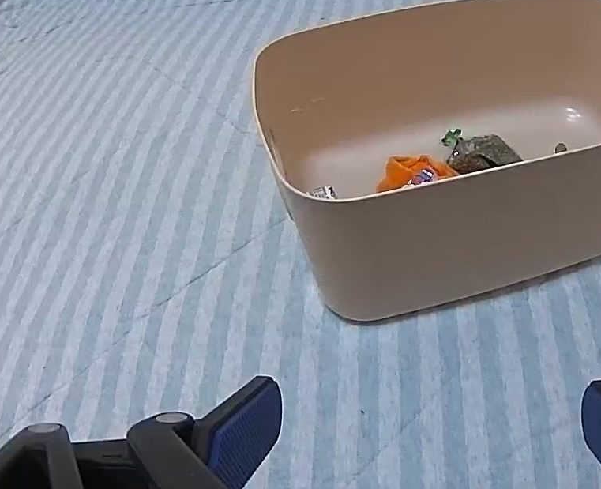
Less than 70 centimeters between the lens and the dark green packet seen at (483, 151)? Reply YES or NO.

YES

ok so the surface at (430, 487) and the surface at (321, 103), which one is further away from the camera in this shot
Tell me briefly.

The surface at (321, 103) is the more distant one.

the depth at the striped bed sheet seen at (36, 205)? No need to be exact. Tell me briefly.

It's 49 centimeters away.

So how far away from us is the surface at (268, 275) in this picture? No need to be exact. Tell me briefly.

I'd estimate 40 centimeters.

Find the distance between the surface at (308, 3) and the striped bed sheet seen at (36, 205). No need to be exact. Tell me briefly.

Roughly 40 centimeters.

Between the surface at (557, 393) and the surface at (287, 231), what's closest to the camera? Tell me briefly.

It's the surface at (557, 393).

